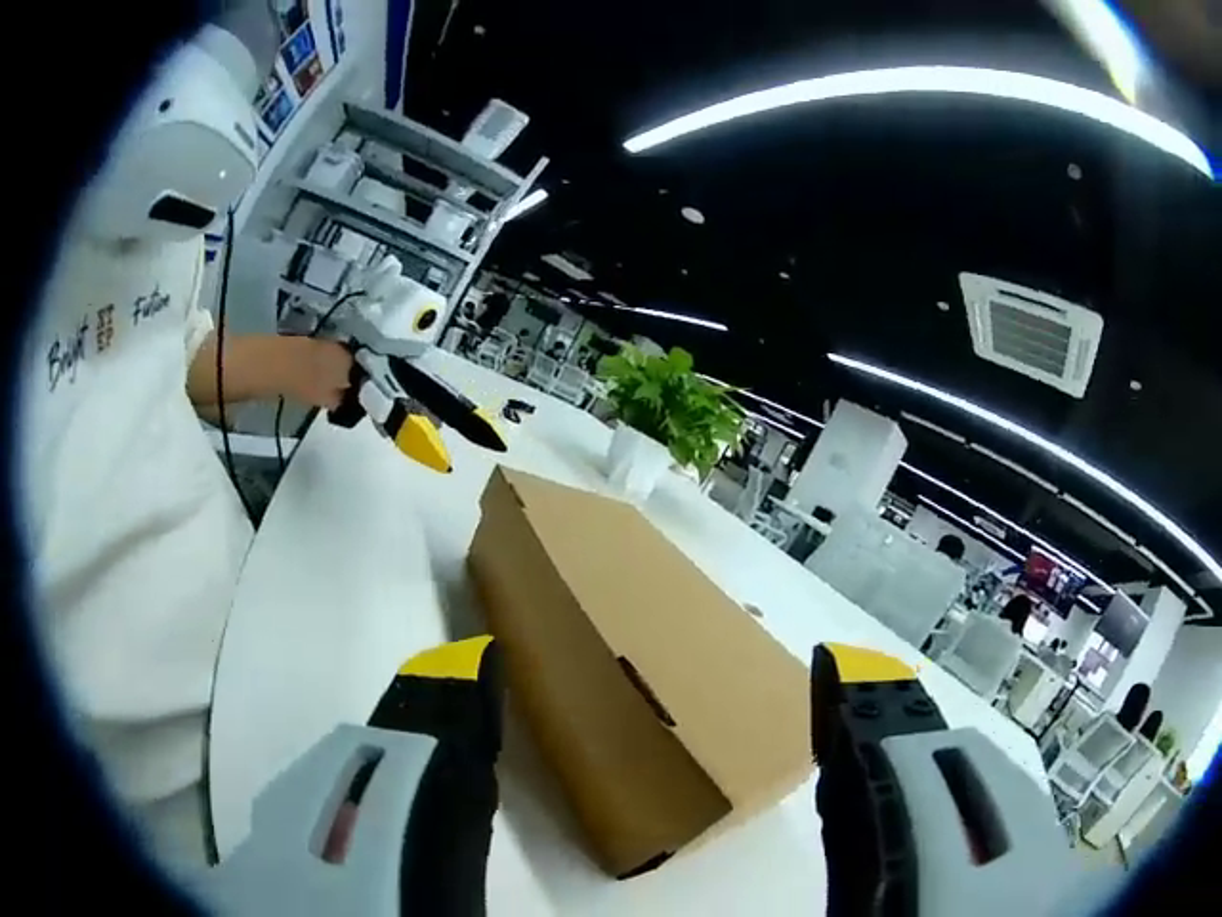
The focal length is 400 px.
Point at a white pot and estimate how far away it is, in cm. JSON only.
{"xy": [638, 459], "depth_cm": 89.0}
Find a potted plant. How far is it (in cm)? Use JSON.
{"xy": [676, 415], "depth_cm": 84.2}
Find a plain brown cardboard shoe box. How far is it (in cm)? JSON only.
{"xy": [663, 705], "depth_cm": 13.5}
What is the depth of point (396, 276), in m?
0.265
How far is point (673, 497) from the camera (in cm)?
108.7
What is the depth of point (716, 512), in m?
1.229
